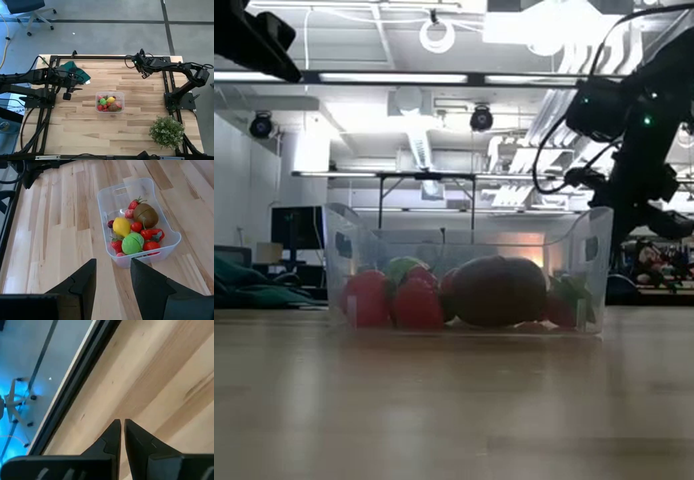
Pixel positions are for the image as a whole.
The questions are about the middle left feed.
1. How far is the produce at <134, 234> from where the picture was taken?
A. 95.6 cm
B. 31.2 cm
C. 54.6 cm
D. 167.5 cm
B
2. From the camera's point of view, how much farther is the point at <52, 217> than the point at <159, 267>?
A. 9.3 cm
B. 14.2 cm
B
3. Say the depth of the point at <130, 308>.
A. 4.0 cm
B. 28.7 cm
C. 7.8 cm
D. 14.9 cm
B
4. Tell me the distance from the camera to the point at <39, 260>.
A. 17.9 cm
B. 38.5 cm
B
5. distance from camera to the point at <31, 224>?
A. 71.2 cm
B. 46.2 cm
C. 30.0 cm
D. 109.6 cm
B
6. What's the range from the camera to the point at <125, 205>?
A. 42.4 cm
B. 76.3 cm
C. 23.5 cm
A
